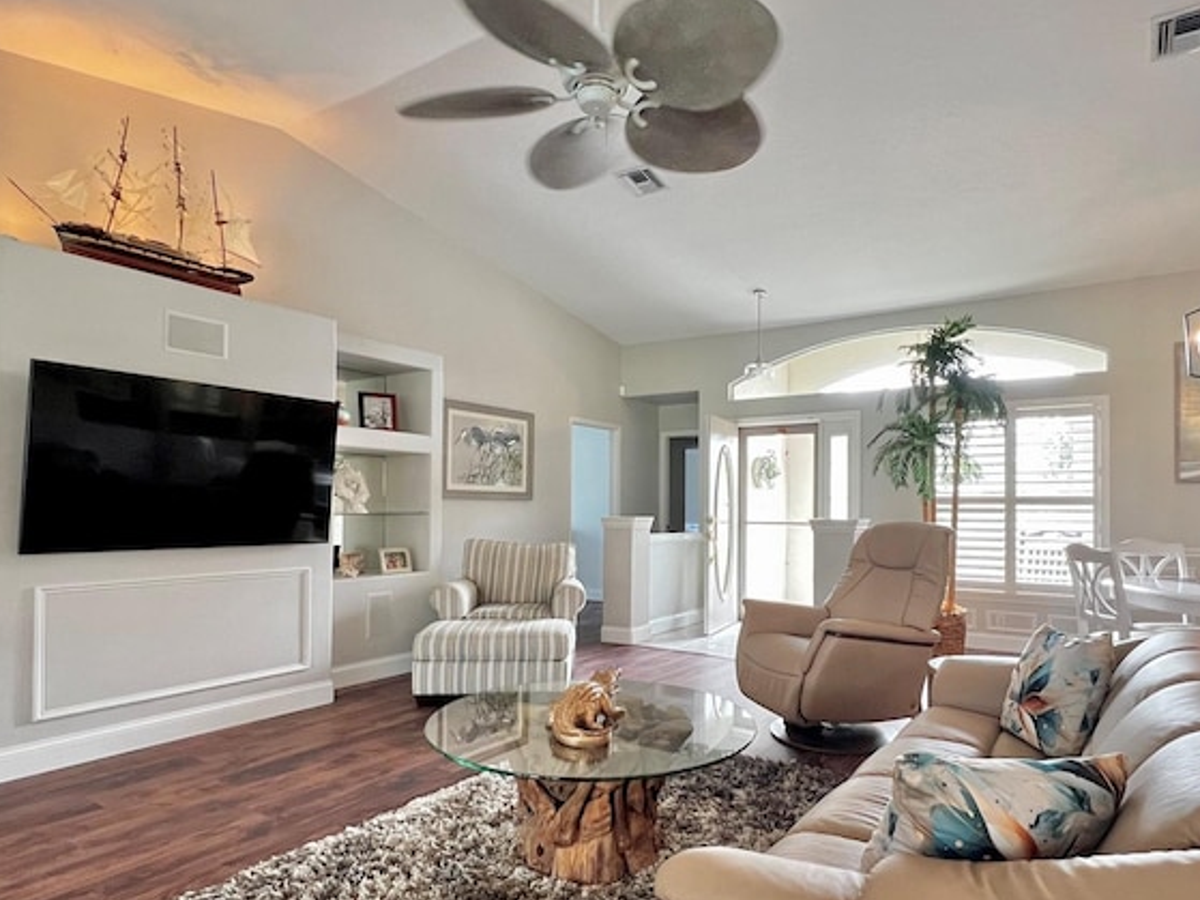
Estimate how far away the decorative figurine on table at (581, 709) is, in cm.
223.6
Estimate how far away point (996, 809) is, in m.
1.06
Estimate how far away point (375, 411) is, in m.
5.07
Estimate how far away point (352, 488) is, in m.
4.71
